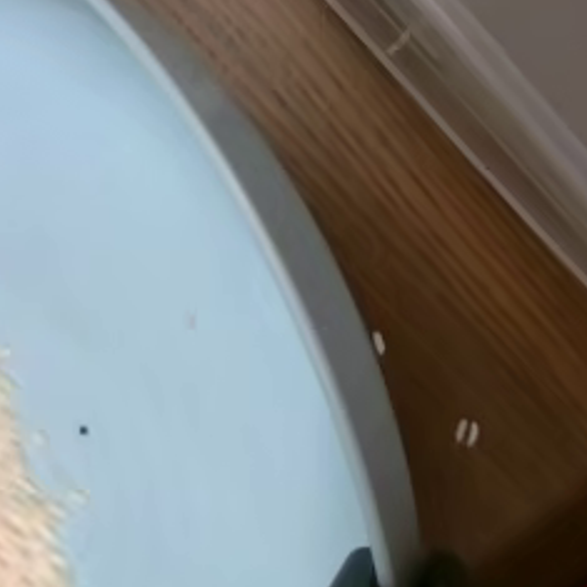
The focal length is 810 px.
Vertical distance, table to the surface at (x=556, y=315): 0.0 in
